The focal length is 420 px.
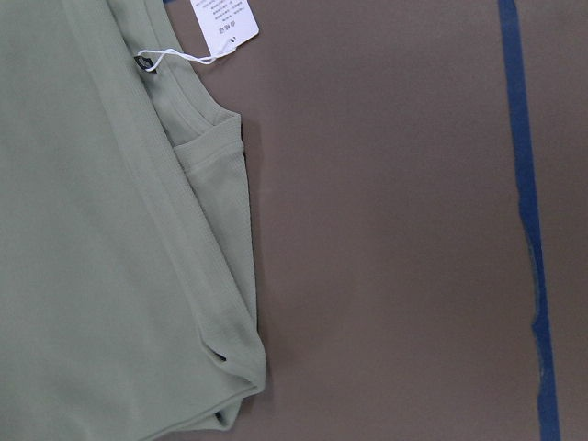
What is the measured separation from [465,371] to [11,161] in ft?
1.289

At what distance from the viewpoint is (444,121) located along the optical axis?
0.261 metres

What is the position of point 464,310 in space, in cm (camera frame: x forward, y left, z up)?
(25.5, -10.2, -5.5)

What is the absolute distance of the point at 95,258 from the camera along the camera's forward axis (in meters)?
0.338

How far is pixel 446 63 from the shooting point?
262 mm

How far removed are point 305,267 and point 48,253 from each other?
0.732ft

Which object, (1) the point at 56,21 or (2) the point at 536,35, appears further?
(1) the point at 56,21

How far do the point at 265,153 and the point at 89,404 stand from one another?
0.243 meters

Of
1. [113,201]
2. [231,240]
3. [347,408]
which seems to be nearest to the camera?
[347,408]

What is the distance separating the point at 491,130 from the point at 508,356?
0.133 m

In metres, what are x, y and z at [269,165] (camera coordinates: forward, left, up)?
(0.296, 0.018, 0.037)

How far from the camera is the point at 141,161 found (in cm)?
32.0

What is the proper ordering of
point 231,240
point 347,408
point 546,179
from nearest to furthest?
point 546,179, point 347,408, point 231,240

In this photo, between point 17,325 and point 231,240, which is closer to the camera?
point 231,240

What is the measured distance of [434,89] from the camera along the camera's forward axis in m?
0.264

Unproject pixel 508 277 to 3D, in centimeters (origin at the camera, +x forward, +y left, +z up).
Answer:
(24.8, -12.5, -3.4)

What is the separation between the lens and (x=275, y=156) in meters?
0.295

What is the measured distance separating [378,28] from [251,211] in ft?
0.483

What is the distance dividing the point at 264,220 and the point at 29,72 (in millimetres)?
253

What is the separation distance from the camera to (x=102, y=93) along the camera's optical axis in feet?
1.109

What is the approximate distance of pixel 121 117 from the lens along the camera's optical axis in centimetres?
32.9

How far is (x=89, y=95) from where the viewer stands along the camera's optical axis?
34.3cm
